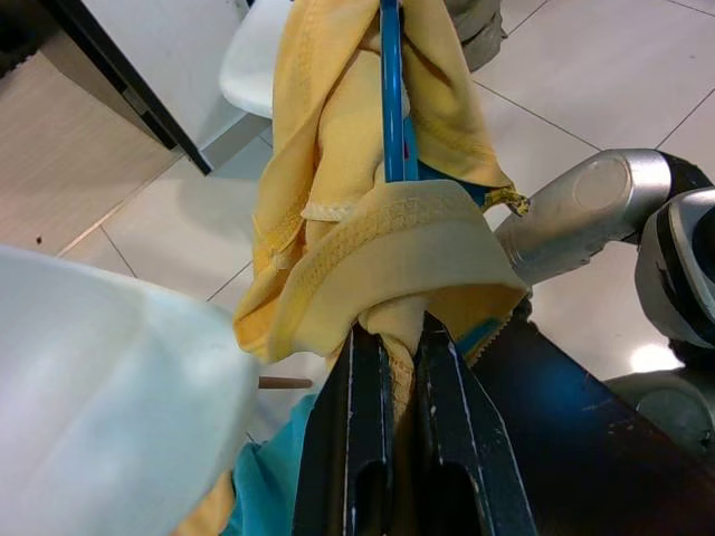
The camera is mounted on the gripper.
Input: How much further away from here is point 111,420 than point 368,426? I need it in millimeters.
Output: About 638 mm.
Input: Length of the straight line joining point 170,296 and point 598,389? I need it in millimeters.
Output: About 665 mm.
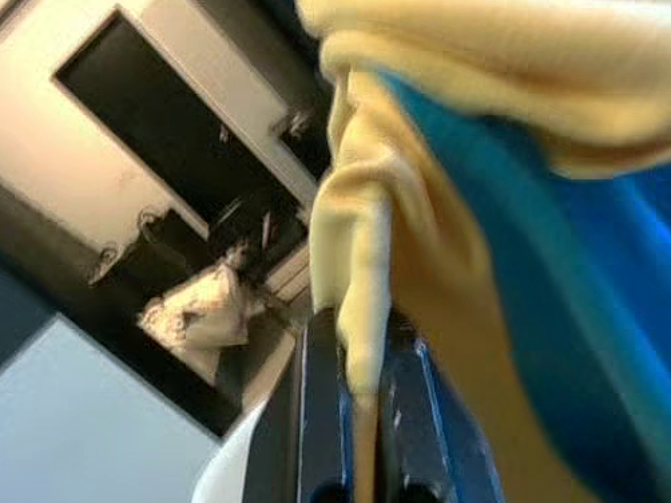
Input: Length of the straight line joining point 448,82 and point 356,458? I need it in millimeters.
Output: About 60 mm.
